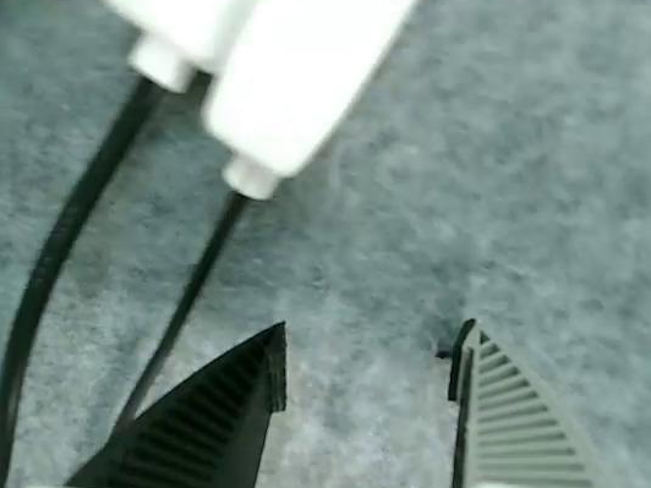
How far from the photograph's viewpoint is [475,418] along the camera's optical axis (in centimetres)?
9.2

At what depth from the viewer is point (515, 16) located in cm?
11.1

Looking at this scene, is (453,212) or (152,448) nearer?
(152,448)

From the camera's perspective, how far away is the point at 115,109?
0.381 ft

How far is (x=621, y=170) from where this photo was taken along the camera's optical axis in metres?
0.116

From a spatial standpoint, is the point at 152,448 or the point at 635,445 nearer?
the point at 152,448

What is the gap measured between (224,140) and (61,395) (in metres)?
0.079

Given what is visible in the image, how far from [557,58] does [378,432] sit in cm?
8.8

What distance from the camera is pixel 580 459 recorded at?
8.2cm

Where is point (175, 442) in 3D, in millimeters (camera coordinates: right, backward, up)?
(-24, -90, -32)

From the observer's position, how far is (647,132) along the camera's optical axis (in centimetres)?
11.4

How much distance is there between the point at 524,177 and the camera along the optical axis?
0.383ft

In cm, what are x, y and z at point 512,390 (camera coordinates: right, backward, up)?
(3.2, -9.8, -2.5)

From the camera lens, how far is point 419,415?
0.127m

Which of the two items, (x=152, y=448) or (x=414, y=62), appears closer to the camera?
(x=152, y=448)

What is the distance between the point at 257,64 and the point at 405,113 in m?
0.037

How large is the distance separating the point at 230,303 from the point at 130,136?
0.041 metres

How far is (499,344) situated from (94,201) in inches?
3.34

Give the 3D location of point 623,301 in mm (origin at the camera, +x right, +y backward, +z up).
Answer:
(63, -121, -12)

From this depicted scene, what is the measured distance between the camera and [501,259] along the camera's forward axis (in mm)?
120

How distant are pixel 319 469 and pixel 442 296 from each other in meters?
0.050
